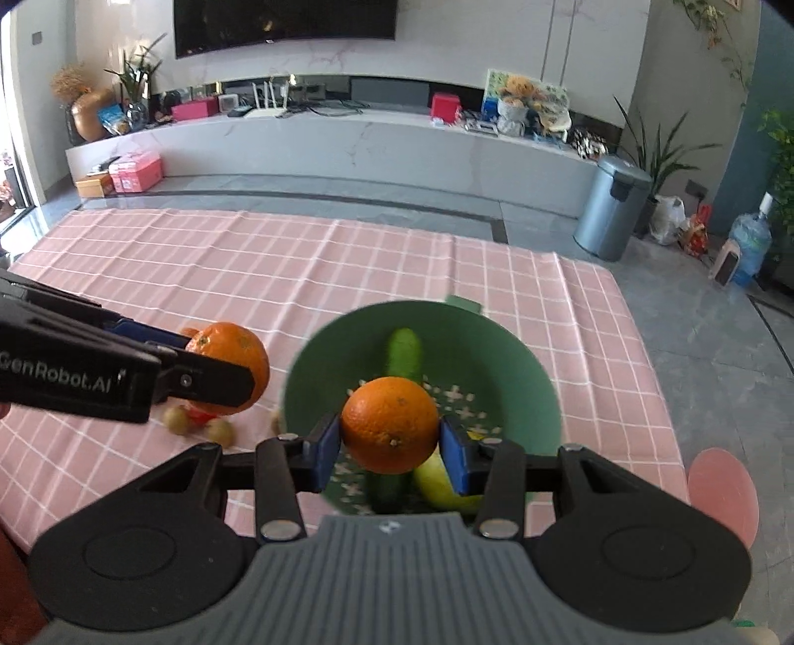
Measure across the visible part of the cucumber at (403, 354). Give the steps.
Real span ≈ 2.8 cm
Opposite edges: (386, 352), (422, 357)
Apparent span = √((422 - 386)² + (357 - 352)²) = 36 px
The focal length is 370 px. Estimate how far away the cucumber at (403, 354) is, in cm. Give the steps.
Distance = focal length × real span / apparent span = 370 × 2.8 / 36 = 28.8 cm
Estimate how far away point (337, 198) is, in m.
1.477
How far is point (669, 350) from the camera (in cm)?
97.3
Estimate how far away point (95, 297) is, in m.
0.399
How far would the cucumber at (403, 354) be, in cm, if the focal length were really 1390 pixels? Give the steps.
Distance = focal length × real span / apparent span = 1390 × 2.8 / 36 = 108.1 cm
